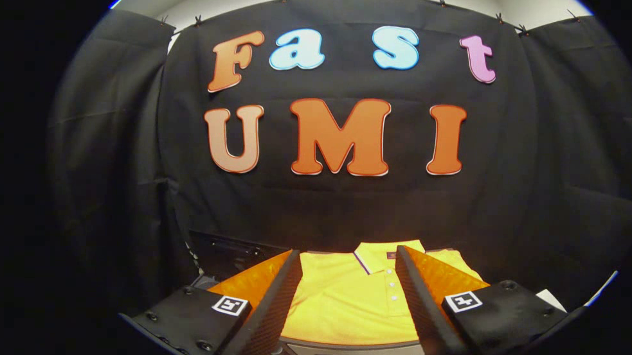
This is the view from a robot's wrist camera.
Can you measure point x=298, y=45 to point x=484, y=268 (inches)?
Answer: 64
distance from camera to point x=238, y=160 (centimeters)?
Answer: 87
